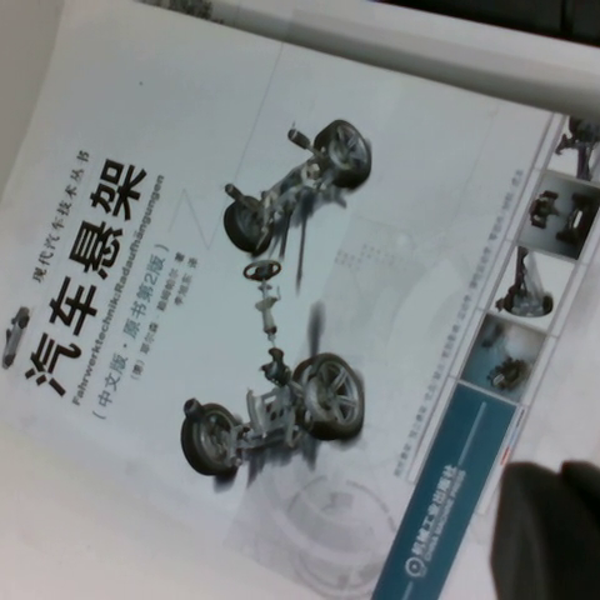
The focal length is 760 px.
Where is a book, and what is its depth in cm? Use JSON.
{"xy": [289, 286], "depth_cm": 29.4}
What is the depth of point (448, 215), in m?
0.274
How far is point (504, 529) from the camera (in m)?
0.116
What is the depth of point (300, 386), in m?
0.290
